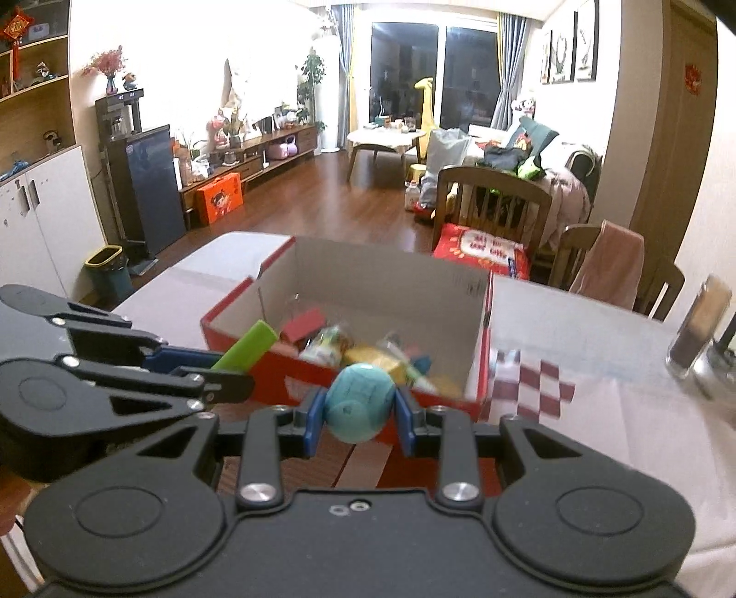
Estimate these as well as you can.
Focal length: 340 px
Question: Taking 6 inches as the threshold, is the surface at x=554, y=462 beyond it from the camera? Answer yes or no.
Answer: no

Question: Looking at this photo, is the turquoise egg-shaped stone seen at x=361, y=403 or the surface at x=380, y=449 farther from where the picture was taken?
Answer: The surface at x=380, y=449 is farther.

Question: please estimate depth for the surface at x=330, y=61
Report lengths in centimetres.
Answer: Around 364.1 centimetres.

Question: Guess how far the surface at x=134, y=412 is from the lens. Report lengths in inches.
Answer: It's roughly 3.9 inches from the lens.

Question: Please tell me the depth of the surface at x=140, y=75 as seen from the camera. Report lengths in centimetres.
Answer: 167.1 centimetres from the camera.

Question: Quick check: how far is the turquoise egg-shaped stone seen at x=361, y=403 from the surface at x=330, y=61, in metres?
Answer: It's about 4.909 metres.

